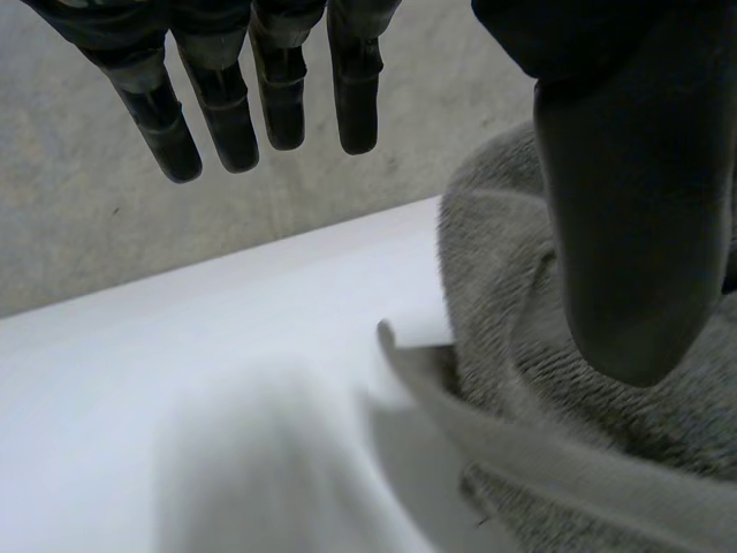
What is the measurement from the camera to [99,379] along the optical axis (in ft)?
1.290

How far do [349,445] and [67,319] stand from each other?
0.446 m

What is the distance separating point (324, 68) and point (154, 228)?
339 millimetres

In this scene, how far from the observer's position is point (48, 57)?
53.0 cm

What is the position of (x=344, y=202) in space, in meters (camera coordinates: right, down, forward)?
(-0.041, -0.128, 0.743)

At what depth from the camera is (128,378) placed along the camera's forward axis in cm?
38.6

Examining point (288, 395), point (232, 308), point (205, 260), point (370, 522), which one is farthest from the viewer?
point (205, 260)

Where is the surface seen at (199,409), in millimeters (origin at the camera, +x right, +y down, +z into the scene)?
(-123, 94, 327)

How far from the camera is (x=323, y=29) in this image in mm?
652

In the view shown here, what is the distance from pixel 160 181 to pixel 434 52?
475 mm

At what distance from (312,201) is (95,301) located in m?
0.336

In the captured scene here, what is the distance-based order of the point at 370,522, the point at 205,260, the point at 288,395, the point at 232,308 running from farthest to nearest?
the point at 205,260, the point at 232,308, the point at 288,395, the point at 370,522

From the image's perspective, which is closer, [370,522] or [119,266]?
[370,522]

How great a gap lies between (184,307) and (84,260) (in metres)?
0.204

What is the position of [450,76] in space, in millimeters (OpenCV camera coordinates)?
(137, -345, 762)

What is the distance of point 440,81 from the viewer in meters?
0.756

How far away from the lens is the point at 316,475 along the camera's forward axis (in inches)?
10.24

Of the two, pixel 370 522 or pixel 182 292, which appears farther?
pixel 182 292

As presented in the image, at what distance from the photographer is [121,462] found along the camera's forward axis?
0.288 m

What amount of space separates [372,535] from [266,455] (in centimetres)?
8.6

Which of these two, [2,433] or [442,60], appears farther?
[442,60]

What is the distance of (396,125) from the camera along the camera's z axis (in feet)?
2.444

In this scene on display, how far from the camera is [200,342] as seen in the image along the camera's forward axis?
0.425 metres
